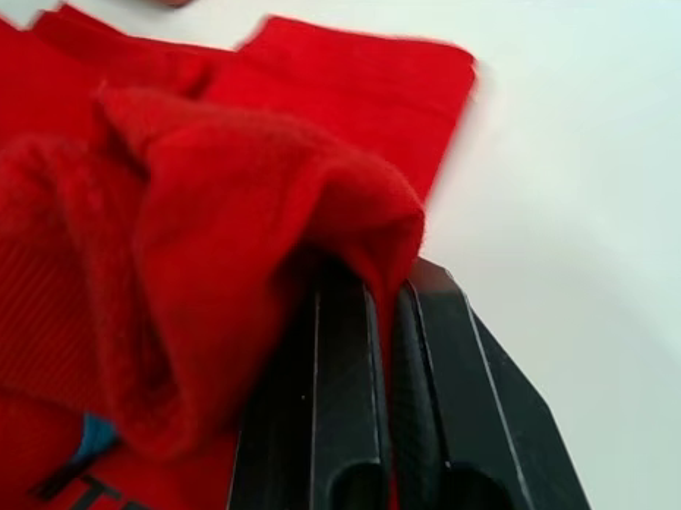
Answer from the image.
Query: How much distance separates the camera from pixel (216, 182)? I need it in cm.
Result: 6.2
Query: Ranking pixel (227, 144) and pixel (361, 81) by distance from the camera, which comes out farther?
Result: pixel (361, 81)
Query: Depth estimate for pixel (525, 274), please. I need it in cm.
Result: 12.9
Query: how far away is pixel (347, 343) from the camera in this shot
I need it in cm.
Result: 6.4
Query: Where along the depth axis is pixel (371, 210), counting from the camera? I need it in cm.
Result: 7.2
Query: What depth would a depth sensor at the camera report for pixel (340, 211)? I need it in cm.
Result: 7.0
Query: need distance pixel (347, 343) to pixel (340, 211)
I need it in cm.
Result: 1.6
